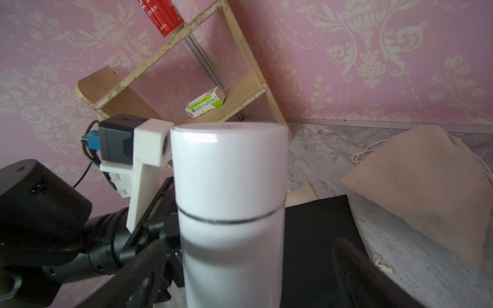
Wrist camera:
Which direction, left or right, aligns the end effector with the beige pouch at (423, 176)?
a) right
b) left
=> a)
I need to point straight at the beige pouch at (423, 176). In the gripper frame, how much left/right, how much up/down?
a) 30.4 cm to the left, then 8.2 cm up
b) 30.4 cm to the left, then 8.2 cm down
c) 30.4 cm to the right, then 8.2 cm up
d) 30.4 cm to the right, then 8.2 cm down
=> d)
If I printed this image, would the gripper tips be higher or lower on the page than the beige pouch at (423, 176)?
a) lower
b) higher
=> a)
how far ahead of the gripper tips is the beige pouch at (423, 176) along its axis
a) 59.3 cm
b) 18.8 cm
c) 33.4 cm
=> b)
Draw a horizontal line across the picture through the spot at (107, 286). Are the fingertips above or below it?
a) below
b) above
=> b)
